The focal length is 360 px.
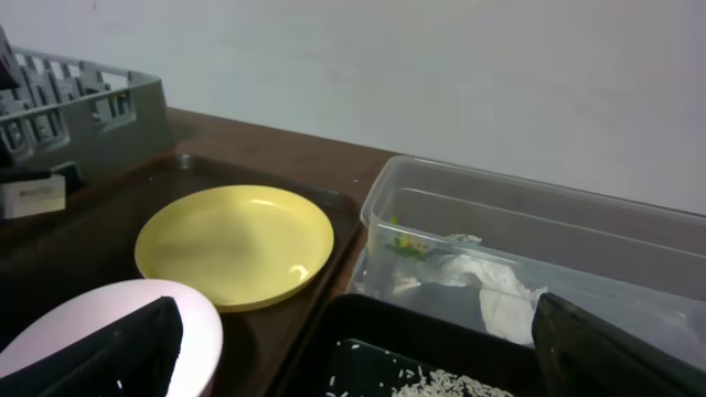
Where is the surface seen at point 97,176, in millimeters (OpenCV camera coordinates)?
(-322, -25, 453)

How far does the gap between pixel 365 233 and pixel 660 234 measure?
272mm

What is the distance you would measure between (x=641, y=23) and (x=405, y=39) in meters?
0.301

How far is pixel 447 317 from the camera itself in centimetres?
26.6

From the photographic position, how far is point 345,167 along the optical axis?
555 millimetres

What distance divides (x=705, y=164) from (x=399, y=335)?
538 mm

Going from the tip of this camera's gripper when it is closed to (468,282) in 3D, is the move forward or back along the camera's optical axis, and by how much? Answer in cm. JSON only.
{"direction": "forward", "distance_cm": 15.5}

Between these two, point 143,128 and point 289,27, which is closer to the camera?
point 143,128

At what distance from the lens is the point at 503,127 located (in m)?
0.555

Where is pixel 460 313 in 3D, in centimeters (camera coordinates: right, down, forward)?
(8.2, 8.6, 26.4)

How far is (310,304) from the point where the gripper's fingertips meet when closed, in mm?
222

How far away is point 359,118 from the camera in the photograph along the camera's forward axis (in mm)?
614

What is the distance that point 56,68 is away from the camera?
1.965 feet

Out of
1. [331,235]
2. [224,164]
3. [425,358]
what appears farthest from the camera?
[224,164]

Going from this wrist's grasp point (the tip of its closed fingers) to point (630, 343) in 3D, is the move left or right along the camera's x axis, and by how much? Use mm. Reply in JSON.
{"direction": "right", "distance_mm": 53}

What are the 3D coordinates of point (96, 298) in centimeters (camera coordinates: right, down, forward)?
(-17.0, 6.8, 23.8)

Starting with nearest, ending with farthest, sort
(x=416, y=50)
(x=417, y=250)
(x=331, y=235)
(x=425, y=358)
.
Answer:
1. (x=417, y=250)
2. (x=425, y=358)
3. (x=331, y=235)
4. (x=416, y=50)

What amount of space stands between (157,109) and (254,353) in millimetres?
416

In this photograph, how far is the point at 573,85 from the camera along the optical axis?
50.3cm

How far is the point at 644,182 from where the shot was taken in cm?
53.2

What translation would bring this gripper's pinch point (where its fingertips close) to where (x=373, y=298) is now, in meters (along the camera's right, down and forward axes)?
(0.018, 0.041, 0.174)

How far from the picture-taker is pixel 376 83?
580mm

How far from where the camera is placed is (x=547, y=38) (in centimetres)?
48.7

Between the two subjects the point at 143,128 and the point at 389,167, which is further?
the point at 143,128

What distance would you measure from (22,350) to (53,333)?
16 millimetres

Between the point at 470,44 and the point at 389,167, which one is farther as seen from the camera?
the point at 470,44

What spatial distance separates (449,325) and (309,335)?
10.0 centimetres
